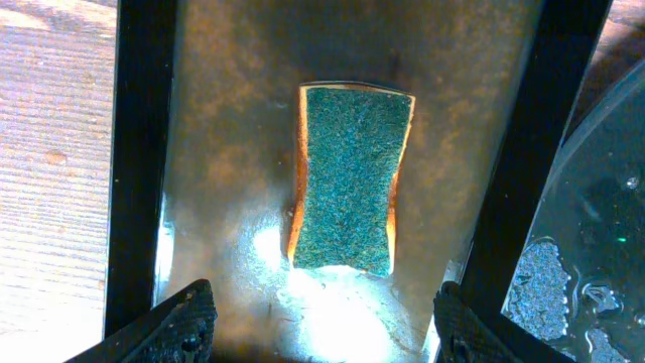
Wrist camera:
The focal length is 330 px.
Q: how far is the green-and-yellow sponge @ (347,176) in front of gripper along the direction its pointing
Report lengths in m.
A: It's 0.063 meters.
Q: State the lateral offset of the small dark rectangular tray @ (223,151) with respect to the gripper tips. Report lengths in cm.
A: About 5.4 centimeters to the left, I think.
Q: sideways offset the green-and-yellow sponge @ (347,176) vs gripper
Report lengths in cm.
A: Close to 1.1 centimeters to the right.
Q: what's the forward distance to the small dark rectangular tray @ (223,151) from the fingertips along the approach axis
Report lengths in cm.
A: Roughly 9.3 centimeters ahead of the tips.
